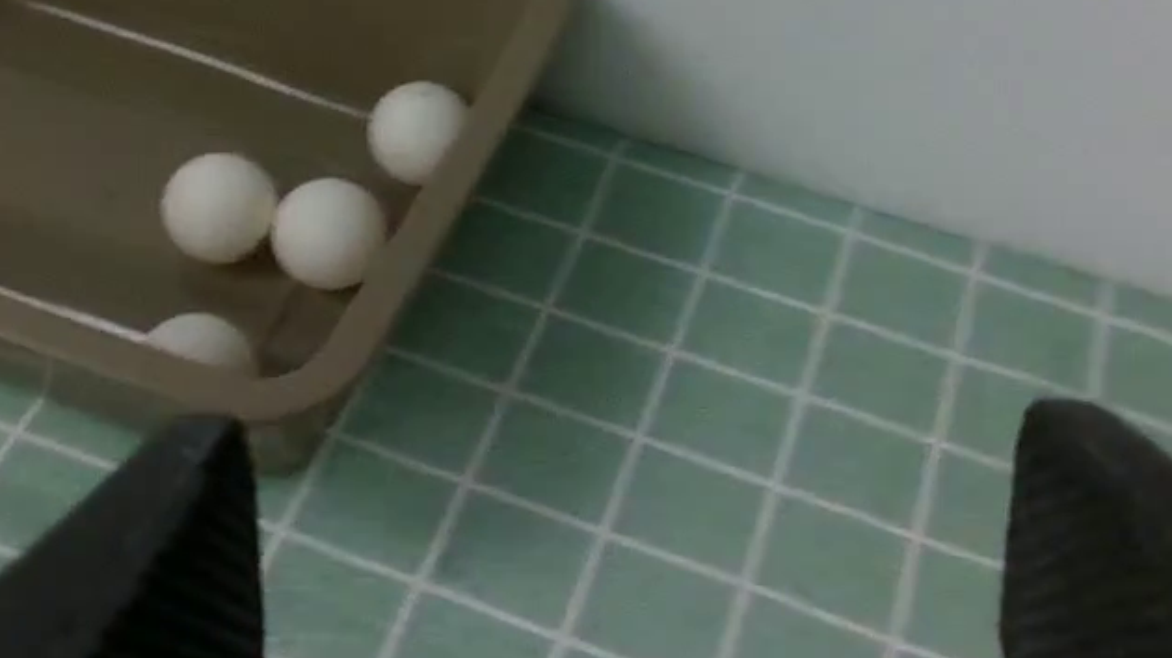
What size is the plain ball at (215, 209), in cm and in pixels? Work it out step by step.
Physical size: about 3.9 cm
Opposite edges: (178, 247), (257, 168)
Size in the image = sqrt((257 - 178)^2 + (247 - 168)^2) = 112 px
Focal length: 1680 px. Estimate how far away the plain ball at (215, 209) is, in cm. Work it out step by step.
Depth = focal length * physical size / size in the image = 1680 * 3.9 / 112 = 58.5 cm
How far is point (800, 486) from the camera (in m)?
0.565
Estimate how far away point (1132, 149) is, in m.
0.596
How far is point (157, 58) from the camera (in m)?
0.685
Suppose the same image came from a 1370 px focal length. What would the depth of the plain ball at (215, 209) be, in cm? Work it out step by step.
Depth = focal length * physical size / size in the image = 1370 * 3.9 / 112 = 47.7 cm
